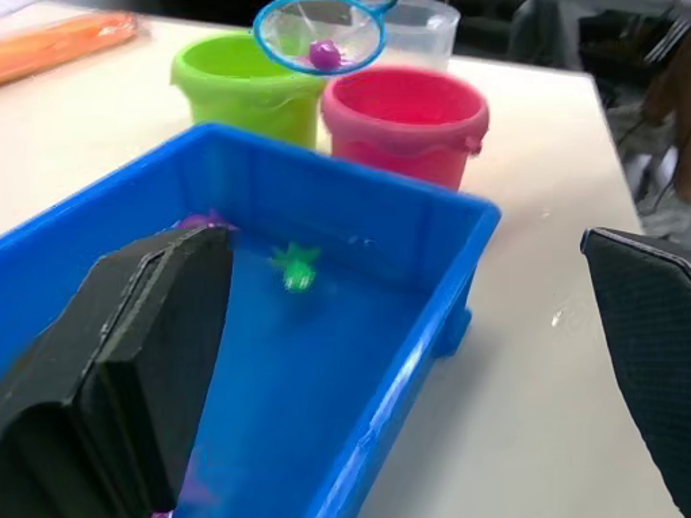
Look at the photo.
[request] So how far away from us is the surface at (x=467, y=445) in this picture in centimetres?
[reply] 24.1 cm
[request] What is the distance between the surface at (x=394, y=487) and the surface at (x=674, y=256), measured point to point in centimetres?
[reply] 18.2 cm
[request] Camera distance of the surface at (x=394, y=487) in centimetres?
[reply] 22.3 cm
